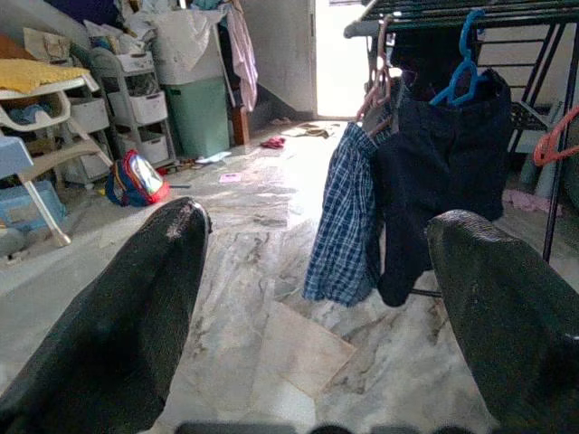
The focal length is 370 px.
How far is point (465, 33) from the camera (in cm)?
50.9
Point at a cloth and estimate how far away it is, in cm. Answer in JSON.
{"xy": [342, 275], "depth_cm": 63.1}
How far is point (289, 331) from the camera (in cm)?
111.9
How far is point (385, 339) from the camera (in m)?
1.073
